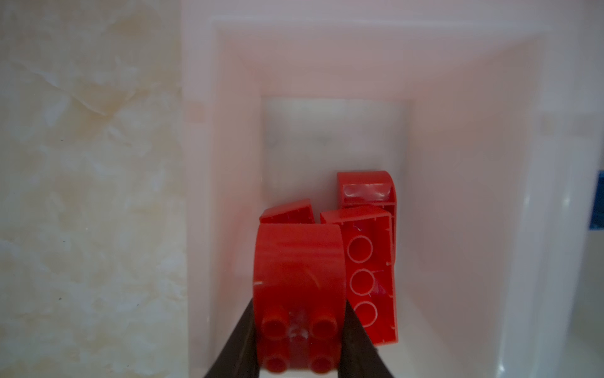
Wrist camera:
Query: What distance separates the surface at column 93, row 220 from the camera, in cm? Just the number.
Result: 15.7
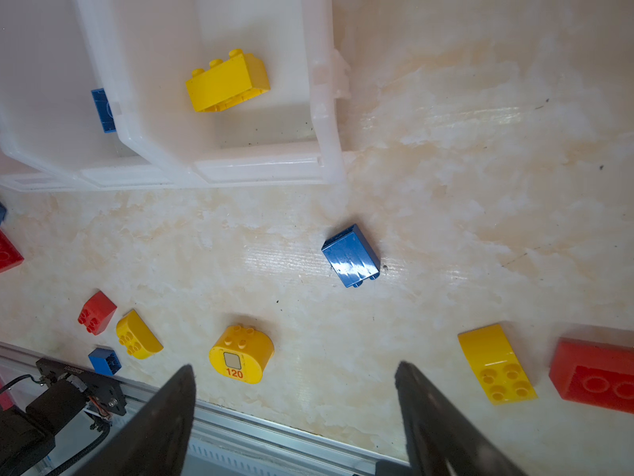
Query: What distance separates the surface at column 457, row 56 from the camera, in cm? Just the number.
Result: 16.4
